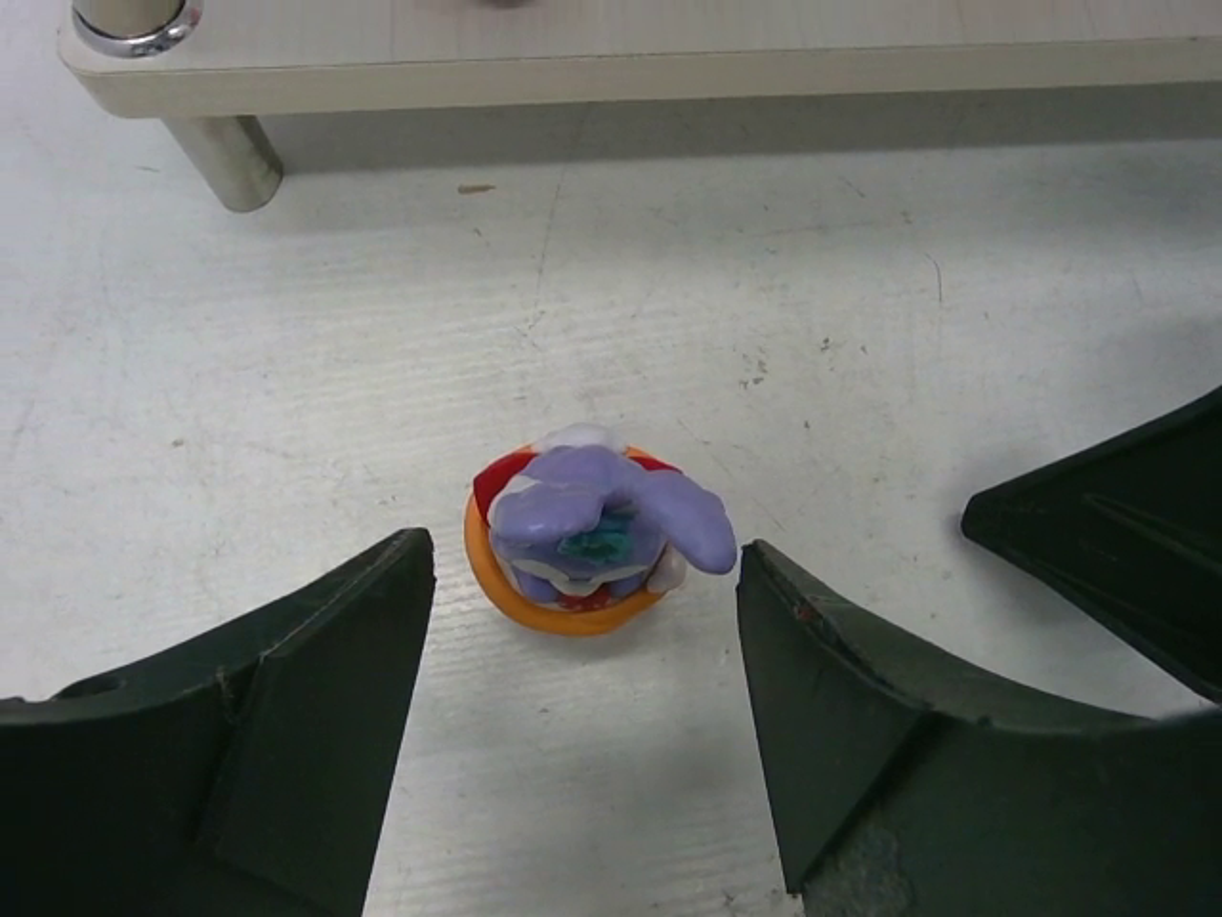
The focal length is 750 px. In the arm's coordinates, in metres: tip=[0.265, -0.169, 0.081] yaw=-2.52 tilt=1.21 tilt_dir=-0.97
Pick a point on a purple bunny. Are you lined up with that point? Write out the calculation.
Purple bunny: at (587, 526)
Where the gripper would land if lowered vertically: (581, 553)
Gap right in the image ≈ 0.001 m
Gap up in the image ≈ -0.001 m
Image right, in the arm's axes = (cos(yaw), sin(yaw)) = (cos(-2.52), sin(-2.52)) = (-0.813, -0.582)
Image up, in the arm's axes = (-sin(yaw), cos(yaw)) = (0.582, -0.813)
Move = gap right × image right + gap up × image up = 0.001 × (-0.813, -0.582) + (-0.001) × (0.582, -0.813) = (-0.001, 0.000) m
New position = tip + move = (0.265, -0.169) + (-0.001, 0.000) = (0.264, -0.169) m
Distance to move = √((-0.001)² + 0.000²) = 0.001 m
Lined up (within 0.02 m)? 0.001 < 0.02, so yes
